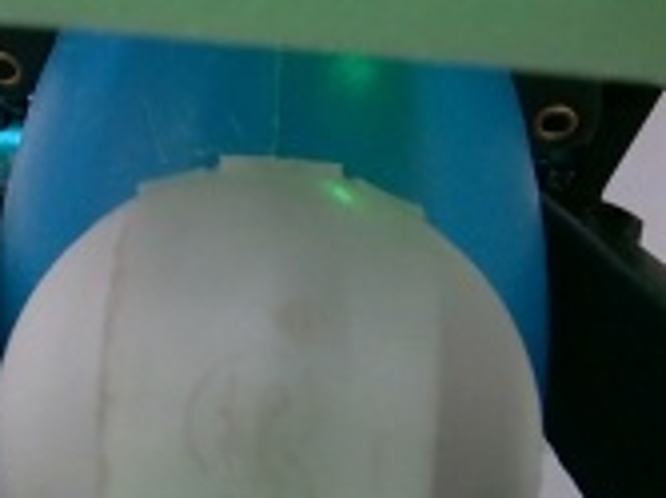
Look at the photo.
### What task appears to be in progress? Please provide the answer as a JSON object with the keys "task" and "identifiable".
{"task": null, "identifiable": false}

### From the camera, how far is point column 516, row 217?
0.087 metres

### what is distance of point column 145, row 129 to the camera
0.077 metres

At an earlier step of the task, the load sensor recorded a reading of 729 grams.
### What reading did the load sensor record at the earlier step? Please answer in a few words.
729 grams

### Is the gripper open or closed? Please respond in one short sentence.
The state of the gripper cannot be determined, as its jaws are not clearly identifiable.

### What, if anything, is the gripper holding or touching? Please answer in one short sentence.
It cannot be determined from this view whether the gripper is holding or touching anything.

### What's the camera depth reading for the white rounded cap seen at column 269, row 448?
0.056 metres

